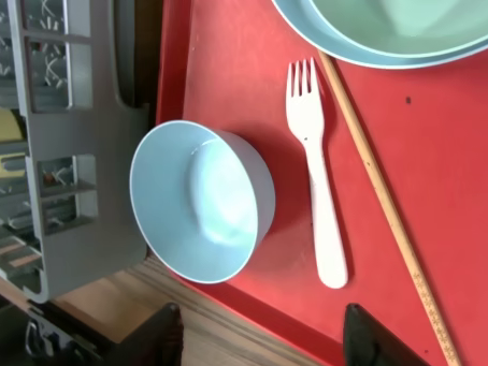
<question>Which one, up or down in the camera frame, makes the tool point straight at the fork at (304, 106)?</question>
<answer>It's up.</answer>
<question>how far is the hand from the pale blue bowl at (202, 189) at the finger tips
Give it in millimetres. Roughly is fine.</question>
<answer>Approximately 211 millimetres.</answer>
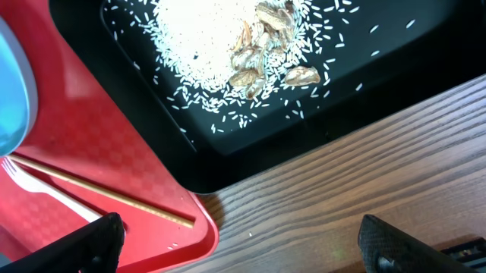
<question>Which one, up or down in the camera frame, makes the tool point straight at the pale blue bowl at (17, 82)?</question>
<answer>It's up.</answer>
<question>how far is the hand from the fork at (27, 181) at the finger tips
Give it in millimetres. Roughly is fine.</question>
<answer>Approximately 295 millimetres.</answer>
